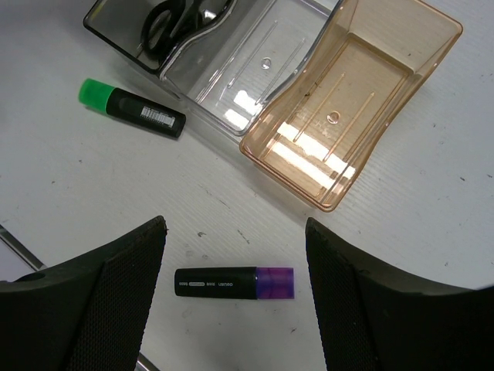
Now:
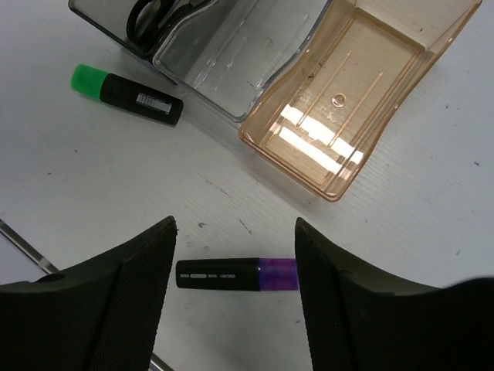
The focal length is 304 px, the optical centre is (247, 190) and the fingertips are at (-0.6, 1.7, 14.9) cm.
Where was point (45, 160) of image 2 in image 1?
[50, 169]
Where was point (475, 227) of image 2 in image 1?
[462, 239]
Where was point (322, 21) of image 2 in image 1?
[318, 44]
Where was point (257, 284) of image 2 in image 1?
[254, 292]
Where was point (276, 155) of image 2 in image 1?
[274, 168]
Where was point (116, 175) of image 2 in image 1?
[119, 184]
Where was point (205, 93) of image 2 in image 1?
[208, 108]
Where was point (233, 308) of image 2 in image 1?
[230, 317]
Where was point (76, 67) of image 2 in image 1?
[84, 81]
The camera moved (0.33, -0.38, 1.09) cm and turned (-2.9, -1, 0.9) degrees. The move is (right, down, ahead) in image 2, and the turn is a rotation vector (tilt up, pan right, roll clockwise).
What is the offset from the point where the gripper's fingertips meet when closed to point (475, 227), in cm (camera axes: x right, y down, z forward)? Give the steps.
Same point in image 1: (462, 239)
Lens distortion: small
With the camera's turn undone = (462, 239) rotated by (2.9, 1, -0.9) degrees = (469, 220)
Disparity in y = 220 - 227 = -7 px, too small to triangulate
Depth by eye ≈ 24.1 cm
Right of the camera ≈ 18.4 cm
Down from the camera ≈ 3.0 cm
From the fingertips = (right, down, depth) - fingertips = (18.4, 3.0, 24.1) - (-0.6, 1.7, 14.9) = (19.0, 1.3, 9.2) cm
Would closing now pinch that exact spot? no
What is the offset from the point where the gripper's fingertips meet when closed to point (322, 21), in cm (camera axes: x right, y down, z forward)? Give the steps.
Same point in image 1: (318, 44)
Lens distortion: small
With the camera's turn undone = (318, 44) rotated by (2.9, 1, -0.9) degrees = (323, 23)
Disparity in y = 23 - 21 = 2 px, too small to triangulate
Depth by eye ≈ 21.0 cm
Right of the camera ≈ 5.3 cm
Down from the camera ≈ -11.8 cm
From the fingertips = (right, down, depth) - fingertips = (5.3, -11.8, 21.0) - (-0.6, 1.7, 14.9) = (5.9, -13.5, 6.1) cm
Would closing now pinch that exact spot? no
